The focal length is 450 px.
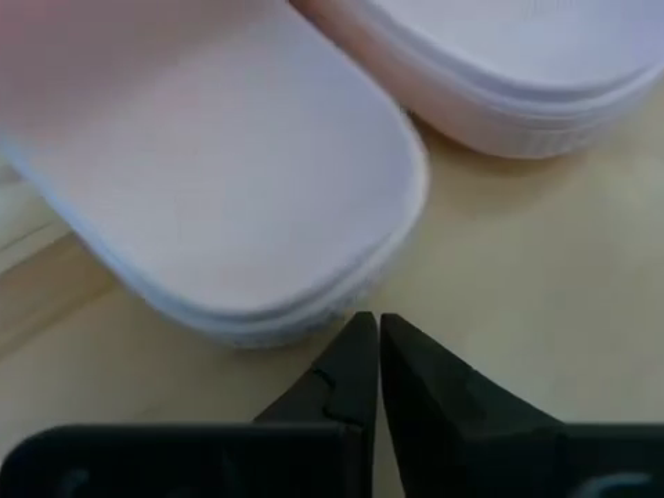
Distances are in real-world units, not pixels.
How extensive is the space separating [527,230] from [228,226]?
0.086m

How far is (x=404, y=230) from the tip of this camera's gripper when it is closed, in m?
0.026

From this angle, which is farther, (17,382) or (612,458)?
(17,382)

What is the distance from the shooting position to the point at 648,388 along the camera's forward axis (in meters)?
0.114

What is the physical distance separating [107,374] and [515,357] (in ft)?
0.341

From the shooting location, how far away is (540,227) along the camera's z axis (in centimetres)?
13.2

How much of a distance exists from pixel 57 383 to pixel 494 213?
0.126 m

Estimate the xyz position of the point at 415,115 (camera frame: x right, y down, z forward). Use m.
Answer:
(0.027, -0.043, 0.145)

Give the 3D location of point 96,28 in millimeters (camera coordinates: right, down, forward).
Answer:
(-65, -61, 125)

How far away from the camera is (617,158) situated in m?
0.143

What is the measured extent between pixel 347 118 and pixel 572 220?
0.245 feet

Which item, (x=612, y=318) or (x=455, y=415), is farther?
(x=612, y=318)

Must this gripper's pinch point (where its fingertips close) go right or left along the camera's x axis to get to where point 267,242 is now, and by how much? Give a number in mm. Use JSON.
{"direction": "left", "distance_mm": 26}

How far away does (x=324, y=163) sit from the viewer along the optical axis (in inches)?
4.35

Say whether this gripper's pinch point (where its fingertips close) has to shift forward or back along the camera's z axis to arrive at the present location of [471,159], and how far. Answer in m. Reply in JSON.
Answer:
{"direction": "forward", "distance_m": 0.031}

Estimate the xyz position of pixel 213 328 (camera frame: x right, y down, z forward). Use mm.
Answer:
(-26, 17, 97)

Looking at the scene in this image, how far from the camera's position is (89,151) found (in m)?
0.110

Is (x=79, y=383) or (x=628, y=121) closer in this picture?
(x=79, y=383)

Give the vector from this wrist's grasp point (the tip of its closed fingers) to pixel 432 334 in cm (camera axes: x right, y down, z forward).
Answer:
(1.5, 0.2, 0.9)

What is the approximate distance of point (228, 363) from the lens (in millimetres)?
113

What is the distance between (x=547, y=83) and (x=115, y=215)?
0.364ft

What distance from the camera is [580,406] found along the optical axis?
0.112 m

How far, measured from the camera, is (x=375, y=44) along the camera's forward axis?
0.126 meters

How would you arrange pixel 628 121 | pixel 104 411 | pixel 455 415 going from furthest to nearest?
pixel 628 121 → pixel 104 411 → pixel 455 415

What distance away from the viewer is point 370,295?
12.2cm

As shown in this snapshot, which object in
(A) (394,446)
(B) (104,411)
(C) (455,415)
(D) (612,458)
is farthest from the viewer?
(B) (104,411)
